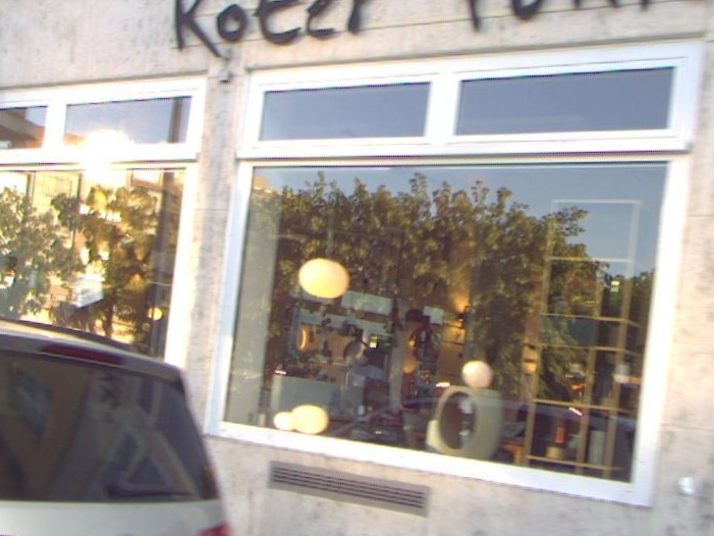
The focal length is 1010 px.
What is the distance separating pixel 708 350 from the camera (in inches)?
221

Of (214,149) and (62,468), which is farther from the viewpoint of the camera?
(214,149)

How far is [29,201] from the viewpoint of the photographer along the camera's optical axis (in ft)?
34.2

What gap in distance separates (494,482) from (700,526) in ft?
4.15

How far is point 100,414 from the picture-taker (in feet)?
9.98

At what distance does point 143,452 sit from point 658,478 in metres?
3.48

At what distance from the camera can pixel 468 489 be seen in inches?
243

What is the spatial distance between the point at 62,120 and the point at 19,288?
242 cm

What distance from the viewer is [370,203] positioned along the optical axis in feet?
47.7

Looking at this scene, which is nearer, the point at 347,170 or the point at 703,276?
the point at 703,276

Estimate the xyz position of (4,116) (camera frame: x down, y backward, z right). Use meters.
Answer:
(-1.42, -10.22, -3.49)

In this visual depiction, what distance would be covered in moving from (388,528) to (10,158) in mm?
4677

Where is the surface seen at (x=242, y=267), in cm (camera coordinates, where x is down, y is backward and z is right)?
(1, -735, -83)

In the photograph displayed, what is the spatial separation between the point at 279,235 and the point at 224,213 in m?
0.61

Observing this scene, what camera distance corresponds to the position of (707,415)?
5542mm

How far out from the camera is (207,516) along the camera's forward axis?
3294 mm

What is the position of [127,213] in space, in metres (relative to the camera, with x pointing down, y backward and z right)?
(-0.77, -15.45, -3.46)

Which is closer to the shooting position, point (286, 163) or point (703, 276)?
point (703, 276)

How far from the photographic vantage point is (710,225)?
5.67 m

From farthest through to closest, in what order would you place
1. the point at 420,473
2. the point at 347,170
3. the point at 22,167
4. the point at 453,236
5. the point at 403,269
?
the point at 403,269
the point at 453,236
the point at 22,167
the point at 347,170
the point at 420,473

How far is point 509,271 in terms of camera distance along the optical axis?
11754mm

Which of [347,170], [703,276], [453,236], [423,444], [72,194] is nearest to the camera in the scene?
[703,276]

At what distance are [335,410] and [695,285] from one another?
3.82m
